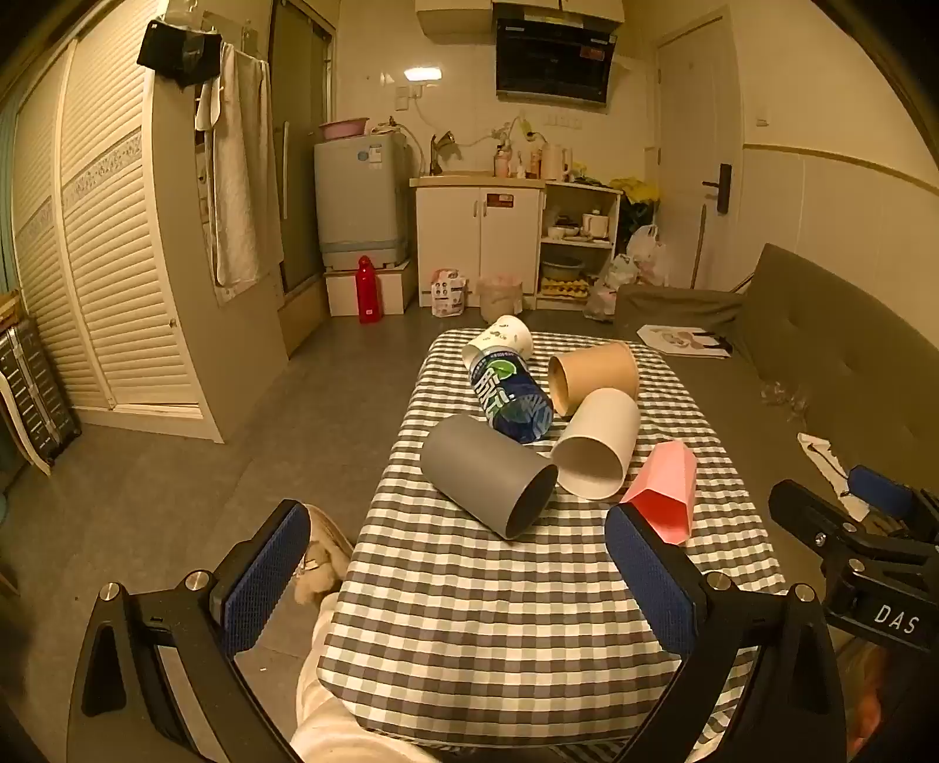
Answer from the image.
(1) How wide is the grey cylindrical cup seen at [490, 475] where the fingers would close on it? Measure in centimetres.
Solution: 6.5 centimetres
(2) How far into the scene is the tan paper cup seen at [601, 367], counting from the camera? Measure in centimetres.
Solution: 37.7 centimetres
(3) Which of the white cylindrical cup seen at [591, 456] and the grey cylindrical cup seen at [490, 475] is the camera farther from?
Solution: the white cylindrical cup
